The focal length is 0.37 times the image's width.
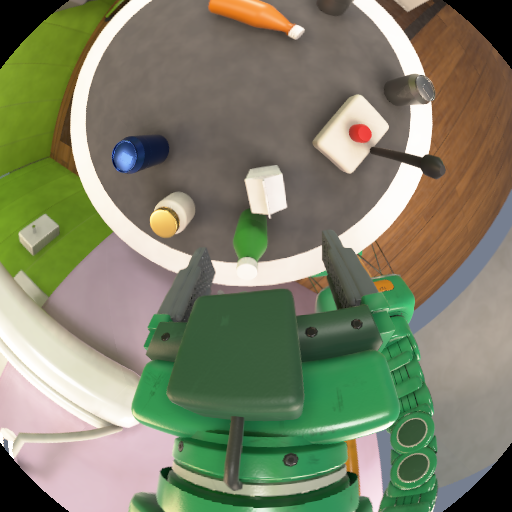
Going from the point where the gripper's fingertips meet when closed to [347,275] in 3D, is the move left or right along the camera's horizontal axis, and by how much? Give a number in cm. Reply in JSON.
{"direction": "right", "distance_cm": 4.3}

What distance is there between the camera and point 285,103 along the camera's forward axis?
26.6 centimetres

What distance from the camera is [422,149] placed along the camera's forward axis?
0.28 m

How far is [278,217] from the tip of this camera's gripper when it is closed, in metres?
0.26

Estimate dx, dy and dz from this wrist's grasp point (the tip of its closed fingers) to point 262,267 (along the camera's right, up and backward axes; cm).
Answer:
(0.9, -3.2, -32.5)

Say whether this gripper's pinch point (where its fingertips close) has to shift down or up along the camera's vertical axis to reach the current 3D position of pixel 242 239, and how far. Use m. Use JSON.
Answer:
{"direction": "up", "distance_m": 0.023}

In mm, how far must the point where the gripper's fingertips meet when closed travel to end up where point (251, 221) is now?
183

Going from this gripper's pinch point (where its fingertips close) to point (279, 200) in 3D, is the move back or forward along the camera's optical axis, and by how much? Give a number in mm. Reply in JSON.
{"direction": "forward", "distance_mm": 111}

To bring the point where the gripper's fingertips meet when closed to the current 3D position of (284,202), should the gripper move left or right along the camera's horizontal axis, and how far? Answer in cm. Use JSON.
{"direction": "right", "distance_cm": 3.5}

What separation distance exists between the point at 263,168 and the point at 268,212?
0.396ft

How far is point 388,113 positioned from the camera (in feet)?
0.81

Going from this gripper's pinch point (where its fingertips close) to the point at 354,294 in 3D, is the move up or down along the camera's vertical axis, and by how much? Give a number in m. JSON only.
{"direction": "down", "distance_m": 0.022}

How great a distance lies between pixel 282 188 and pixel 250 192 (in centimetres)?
4.7

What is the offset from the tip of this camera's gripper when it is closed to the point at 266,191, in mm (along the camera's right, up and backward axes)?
(7, 85, -93)

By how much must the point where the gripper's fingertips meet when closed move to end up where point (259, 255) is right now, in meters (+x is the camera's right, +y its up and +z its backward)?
(-0.002, -0.002, -0.137)

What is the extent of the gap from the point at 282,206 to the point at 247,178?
66mm

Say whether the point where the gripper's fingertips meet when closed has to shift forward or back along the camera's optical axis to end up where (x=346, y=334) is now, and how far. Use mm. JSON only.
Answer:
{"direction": "back", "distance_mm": 99}

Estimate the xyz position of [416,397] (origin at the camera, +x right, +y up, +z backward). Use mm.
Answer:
(346, -305, -223)

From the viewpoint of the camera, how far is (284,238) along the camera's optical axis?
0.43m

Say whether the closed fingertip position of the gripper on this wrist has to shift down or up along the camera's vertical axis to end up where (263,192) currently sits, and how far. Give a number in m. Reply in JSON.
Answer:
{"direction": "up", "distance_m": 0.085}
